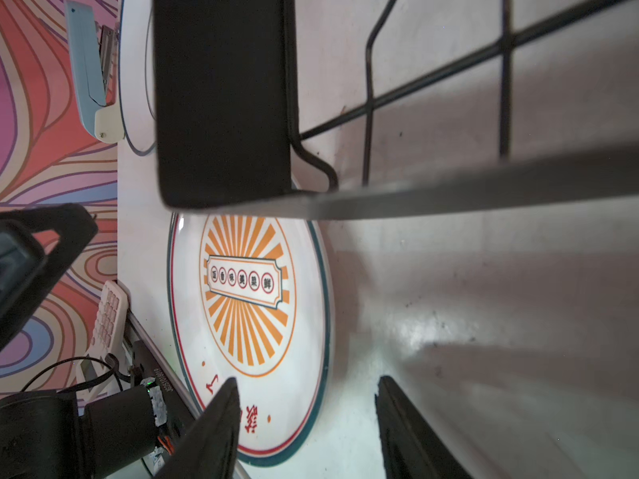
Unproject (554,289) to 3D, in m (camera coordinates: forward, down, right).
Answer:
(0.078, 0.013, 0.064)

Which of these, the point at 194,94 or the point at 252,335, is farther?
the point at 252,335

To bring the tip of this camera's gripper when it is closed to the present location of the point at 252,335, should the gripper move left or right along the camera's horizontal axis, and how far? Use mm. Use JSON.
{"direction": "left", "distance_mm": 35}

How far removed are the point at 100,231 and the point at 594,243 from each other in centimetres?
60.8

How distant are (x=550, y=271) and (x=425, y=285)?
3.5 cm

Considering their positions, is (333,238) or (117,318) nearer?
(333,238)

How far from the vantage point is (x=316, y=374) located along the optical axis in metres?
0.126

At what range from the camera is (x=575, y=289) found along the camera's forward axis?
0.247 ft

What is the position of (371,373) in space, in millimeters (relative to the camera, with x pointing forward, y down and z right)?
(118, 55, 22)

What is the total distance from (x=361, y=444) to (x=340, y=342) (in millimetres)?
42

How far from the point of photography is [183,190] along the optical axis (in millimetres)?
75

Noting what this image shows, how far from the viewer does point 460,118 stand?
0.279 ft

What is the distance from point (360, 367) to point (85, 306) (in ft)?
1.833

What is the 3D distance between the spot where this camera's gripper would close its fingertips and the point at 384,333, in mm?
41

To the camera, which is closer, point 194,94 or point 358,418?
point 194,94

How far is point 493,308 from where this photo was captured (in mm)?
88

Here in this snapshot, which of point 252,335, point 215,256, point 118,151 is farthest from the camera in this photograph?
point 118,151

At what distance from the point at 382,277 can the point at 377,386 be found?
4.4 cm

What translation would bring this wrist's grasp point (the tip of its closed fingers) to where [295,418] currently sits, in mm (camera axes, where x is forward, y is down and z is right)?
(37, 32, -5)

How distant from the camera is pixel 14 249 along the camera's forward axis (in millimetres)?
78

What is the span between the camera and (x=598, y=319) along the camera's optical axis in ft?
0.239

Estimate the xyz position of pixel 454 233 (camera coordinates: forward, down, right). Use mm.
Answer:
(93, -2, 45)

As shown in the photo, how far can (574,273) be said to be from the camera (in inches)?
2.96

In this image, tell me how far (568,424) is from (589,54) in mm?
87

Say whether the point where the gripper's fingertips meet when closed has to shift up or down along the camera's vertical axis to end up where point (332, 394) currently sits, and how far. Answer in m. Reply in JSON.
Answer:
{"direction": "down", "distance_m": 0.021}

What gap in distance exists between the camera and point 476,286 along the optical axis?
0.091m

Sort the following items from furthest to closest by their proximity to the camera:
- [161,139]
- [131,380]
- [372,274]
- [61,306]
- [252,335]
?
[61,306]
[131,380]
[252,335]
[372,274]
[161,139]
